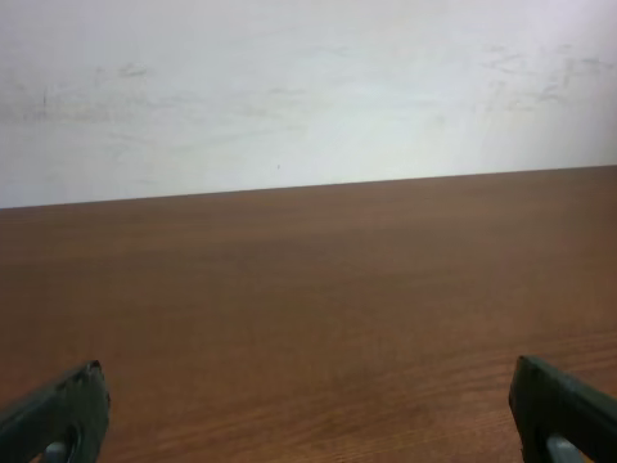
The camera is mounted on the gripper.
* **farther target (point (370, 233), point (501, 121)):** point (501, 121)
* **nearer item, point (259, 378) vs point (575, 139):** point (259, 378)
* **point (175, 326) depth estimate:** 14.4 inches
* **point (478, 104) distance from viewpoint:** 26.4 inches
